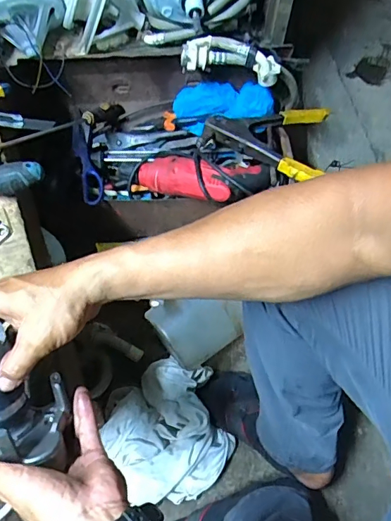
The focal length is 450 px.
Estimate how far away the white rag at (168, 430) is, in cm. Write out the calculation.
Edges: (172, 357), (172, 503)
Actual span ≈ 24.2 cm
Span in the image = 503 − 357 = 146 px
Distance from the camera = focal length × actual span / span in the image = 450 × 24.2 / 146 = 74.6 cm
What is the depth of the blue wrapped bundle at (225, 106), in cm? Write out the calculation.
Edges: (175, 117), (271, 90)
Actual span ≈ 18.0 cm
Span in the image = √((271 − 175)² + (117 − 90)²) = 100 px
Distance from the camera = focal length × actual span / span in the image = 450 × 18.0 / 100 = 81.0 cm
